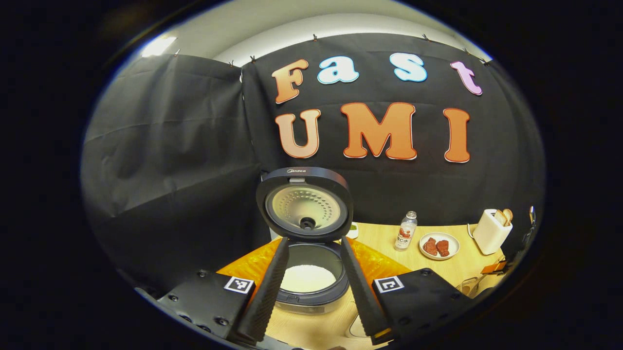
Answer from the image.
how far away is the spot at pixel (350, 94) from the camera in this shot 0.676 meters
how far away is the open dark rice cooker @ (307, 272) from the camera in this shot 0.397 meters
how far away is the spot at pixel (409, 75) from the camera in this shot 0.486 meters
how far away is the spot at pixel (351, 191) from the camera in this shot 0.822 meters
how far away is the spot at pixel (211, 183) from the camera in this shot 0.753 meters
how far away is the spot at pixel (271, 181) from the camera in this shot 0.324 meters
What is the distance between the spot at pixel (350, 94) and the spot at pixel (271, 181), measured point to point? 0.662 meters
